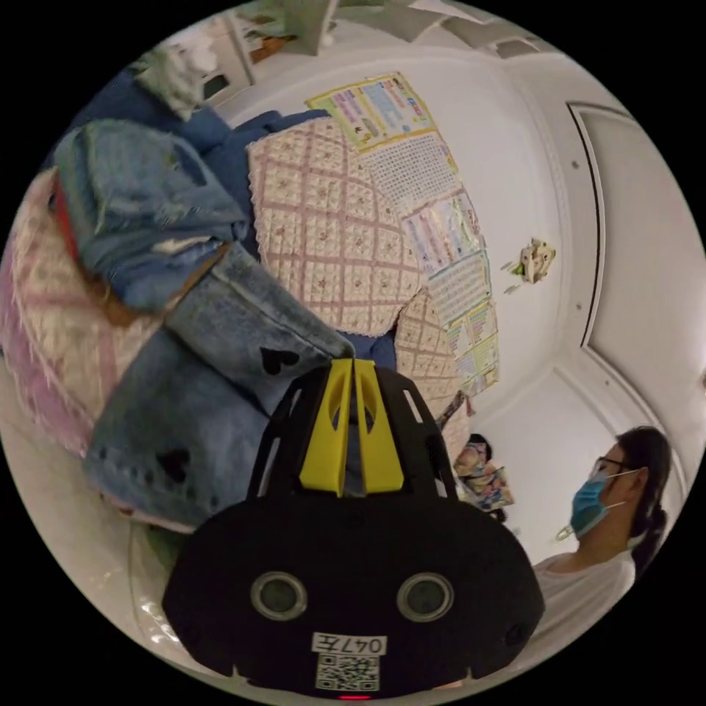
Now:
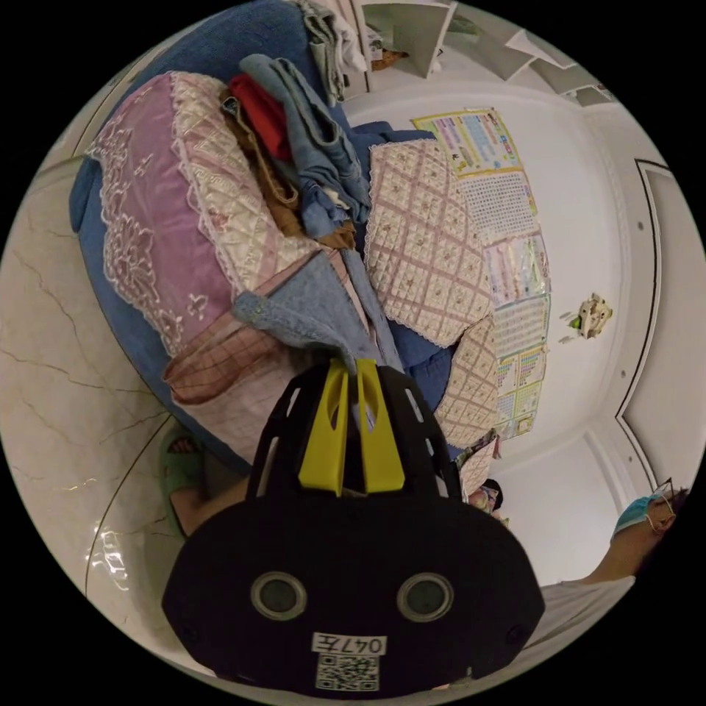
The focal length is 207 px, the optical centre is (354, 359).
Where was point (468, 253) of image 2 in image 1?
[383, 231]
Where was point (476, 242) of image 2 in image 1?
[391, 217]
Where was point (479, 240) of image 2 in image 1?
[394, 214]
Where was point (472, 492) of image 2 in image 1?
[459, 453]
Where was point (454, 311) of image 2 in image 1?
[381, 297]
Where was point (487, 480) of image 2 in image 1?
[471, 436]
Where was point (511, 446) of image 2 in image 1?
[483, 399]
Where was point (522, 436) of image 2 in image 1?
[491, 387]
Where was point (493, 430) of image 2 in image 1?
[460, 392]
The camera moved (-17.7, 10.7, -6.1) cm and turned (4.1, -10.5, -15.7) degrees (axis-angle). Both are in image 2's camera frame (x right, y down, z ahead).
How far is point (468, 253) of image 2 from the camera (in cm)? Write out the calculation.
Same point in image 1: (383, 231)
Lens distortion: too large to triangulate
Depth ≈ 105.8 cm
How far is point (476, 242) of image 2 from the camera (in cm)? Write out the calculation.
Same point in image 1: (391, 217)
Lens distortion: too large to triangulate
Depth ≈ 105.5 cm
